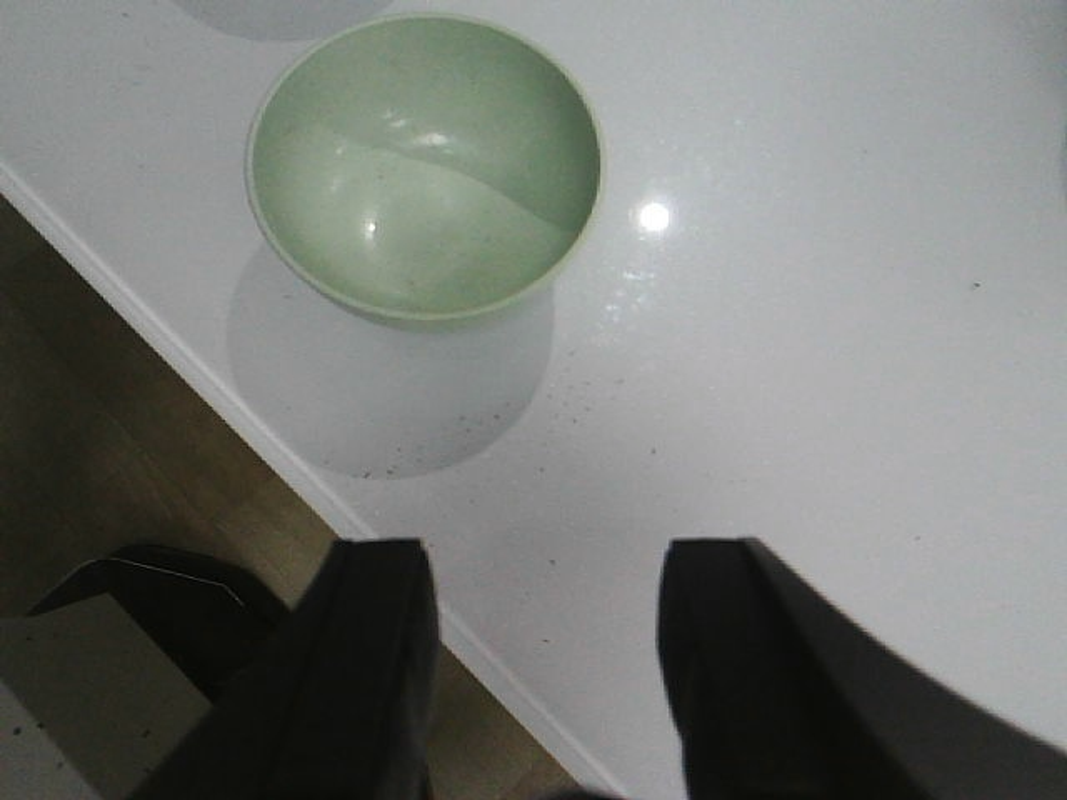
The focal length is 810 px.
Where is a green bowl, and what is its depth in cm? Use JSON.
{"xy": [425, 162], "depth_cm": 34.8}
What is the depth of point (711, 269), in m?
0.355
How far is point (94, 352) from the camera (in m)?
1.083
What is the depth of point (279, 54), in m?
0.389
